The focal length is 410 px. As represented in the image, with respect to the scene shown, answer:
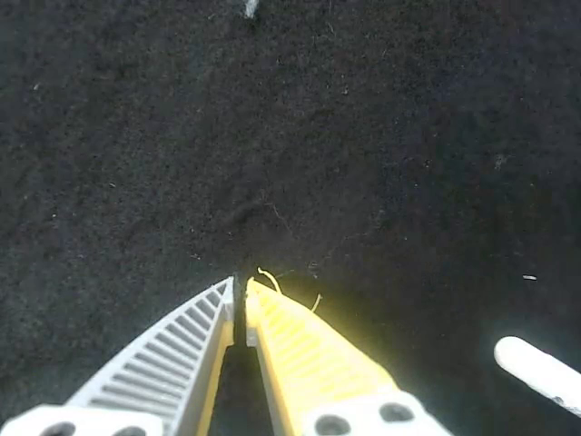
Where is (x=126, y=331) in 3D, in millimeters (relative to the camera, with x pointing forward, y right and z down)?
(152, -57, 44)

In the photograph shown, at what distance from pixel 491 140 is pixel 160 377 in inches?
5.64

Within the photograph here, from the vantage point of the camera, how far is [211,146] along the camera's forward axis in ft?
0.515

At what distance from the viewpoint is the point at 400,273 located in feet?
0.508

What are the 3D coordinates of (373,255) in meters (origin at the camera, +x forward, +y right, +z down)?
(0.155, 0.035, 0.017)

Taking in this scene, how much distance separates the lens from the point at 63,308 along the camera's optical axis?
0.151 meters

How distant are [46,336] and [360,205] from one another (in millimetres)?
126

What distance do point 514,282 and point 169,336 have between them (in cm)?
12.7

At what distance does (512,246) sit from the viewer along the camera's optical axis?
6.16 inches

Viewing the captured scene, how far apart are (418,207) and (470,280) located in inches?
1.32

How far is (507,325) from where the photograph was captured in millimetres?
154

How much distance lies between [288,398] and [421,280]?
3.45 inches

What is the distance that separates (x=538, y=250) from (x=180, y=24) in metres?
0.162

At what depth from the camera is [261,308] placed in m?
0.125

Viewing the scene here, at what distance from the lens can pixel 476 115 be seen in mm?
160

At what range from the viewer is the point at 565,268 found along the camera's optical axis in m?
0.157

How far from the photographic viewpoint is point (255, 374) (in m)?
0.134

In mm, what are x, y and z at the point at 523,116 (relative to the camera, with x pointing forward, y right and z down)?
(160, 95, -37)
